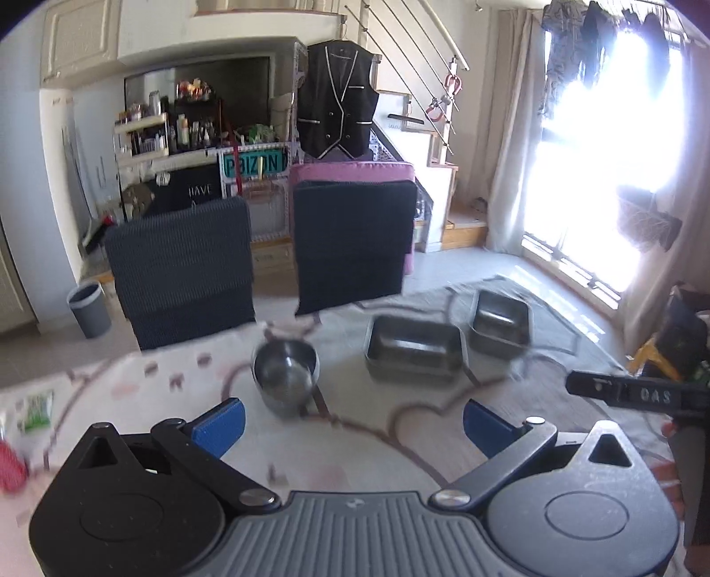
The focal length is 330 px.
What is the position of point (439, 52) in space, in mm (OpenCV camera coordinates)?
(555, -1772, 1570)

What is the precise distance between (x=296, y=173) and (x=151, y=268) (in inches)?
46.23

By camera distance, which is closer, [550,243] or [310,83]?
[310,83]

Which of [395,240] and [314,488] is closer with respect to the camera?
[314,488]

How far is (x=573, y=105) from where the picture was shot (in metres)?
1.440

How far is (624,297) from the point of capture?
1787mm

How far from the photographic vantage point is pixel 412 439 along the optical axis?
14.77 inches

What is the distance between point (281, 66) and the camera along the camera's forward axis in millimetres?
1545

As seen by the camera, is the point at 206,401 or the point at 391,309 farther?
the point at 391,309

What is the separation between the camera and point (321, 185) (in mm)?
881

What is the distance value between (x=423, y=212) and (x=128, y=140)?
203.7cm

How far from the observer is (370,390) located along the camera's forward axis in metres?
0.434

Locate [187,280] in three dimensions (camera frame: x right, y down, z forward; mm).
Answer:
(-434, -114, 783)

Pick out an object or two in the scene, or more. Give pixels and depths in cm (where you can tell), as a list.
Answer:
- cloth-covered table (355, 444): 36.8 cm
- grey bin (89, 309): 140.6 cm
- round steel bowl (285, 371): 43.9 cm
- rectangular steel tray (414, 348): 49.8 cm
- green packet (37, 411)

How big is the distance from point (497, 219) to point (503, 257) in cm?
33.2

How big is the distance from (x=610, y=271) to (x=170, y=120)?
3.150m

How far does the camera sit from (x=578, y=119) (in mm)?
1737

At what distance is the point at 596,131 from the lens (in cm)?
167.9
